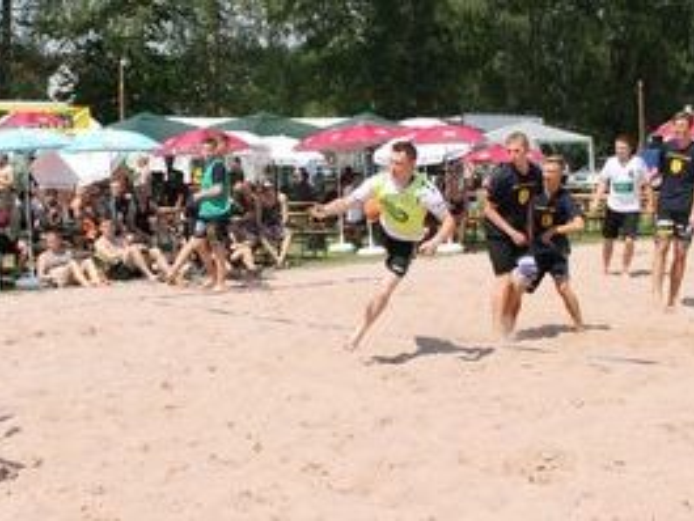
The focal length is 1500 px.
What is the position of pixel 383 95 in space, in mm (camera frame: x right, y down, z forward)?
(1096, -4958, 45250)

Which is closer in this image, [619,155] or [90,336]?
[90,336]

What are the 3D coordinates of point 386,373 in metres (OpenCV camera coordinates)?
(0.21, 0.60, 8.06)

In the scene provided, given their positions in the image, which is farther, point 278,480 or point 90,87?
point 90,87

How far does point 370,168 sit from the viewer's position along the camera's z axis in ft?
93.3

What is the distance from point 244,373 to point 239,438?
1.69m

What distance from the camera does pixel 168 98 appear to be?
146ft

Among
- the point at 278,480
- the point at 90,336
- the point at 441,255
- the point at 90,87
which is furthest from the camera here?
the point at 90,87

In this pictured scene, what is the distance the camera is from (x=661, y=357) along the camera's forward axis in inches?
331

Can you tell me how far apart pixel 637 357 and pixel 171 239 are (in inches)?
342

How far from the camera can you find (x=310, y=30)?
148 ft

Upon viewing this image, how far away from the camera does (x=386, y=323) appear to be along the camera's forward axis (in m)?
10.4

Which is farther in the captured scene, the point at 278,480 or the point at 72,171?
the point at 72,171

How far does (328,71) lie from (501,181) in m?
36.9

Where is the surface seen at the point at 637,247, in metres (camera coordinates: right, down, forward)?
(3.57, -0.16, 18.68)

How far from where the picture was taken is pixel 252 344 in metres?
9.37

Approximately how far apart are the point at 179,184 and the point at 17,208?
81.9 inches

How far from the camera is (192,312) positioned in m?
11.4

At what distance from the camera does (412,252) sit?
8.65 m

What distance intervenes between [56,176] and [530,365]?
1742 centimetres

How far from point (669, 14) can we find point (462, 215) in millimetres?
25554

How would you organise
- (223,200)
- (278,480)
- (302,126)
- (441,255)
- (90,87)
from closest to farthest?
(278,480)
(223,200)
(441,255)
(302,126)
(90,87)

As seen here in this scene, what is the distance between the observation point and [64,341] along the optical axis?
977cm
